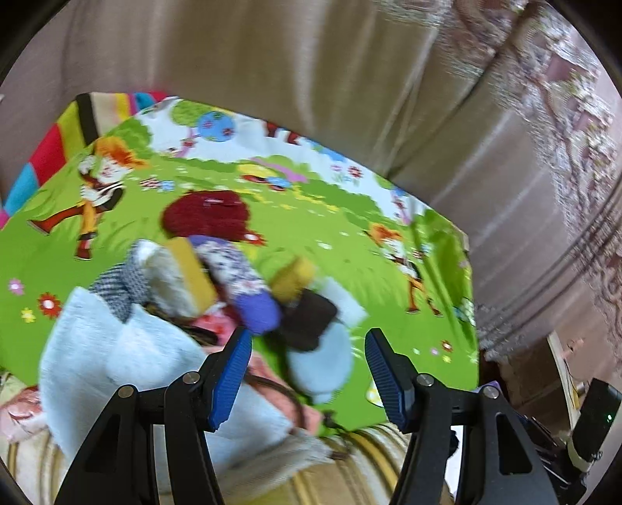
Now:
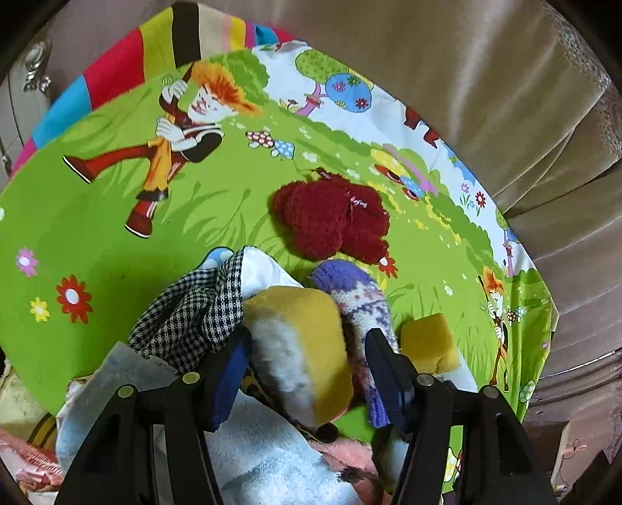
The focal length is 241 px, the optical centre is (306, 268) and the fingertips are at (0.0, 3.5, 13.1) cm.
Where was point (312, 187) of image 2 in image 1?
[177, 201]
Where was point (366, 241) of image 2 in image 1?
[228, 225]
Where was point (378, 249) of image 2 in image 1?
[241, 229]
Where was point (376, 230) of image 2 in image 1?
[235, 217]
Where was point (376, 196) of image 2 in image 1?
[234, 194]
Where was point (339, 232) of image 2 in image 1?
[204, 223]
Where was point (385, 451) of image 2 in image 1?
[287, 368]
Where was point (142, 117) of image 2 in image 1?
[70, 187]
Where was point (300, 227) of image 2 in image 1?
[175, 227]
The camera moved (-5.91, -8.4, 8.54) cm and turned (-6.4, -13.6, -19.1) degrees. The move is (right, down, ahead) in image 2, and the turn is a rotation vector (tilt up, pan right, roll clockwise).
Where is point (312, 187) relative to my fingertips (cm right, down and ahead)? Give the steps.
Match in image 1: (177, 201)
Lens distortion: too large to triangulate
Depth ≈ 18.4 cm
Right of the camera ≈ 0.5 cm
Down from the camera ≈ -6.4 cm
From the fingertips = (right, down, depth) − fingertips = (0.5, -6.4, 18.4) − (0.0, 3.5, 13.1) = (0.5, -9.9, 5.3) cm
Between the fingers? no
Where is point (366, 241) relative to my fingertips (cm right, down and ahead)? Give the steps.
Match in image 1: (228, 225)
Lens distortion: too large to triangulate
Depth ≈ 22.1 cm
Right of the camera ≈ 5.7 cm
Down from the camera ≈ -2.5 cm
From the fingertips = (right, down, depth) − fingertips = (5.7, -2.5, 22.1) − (0.0, 3.5, 13.1) = (5.7, -6.0, 9.0) cm
Between the fingers? no
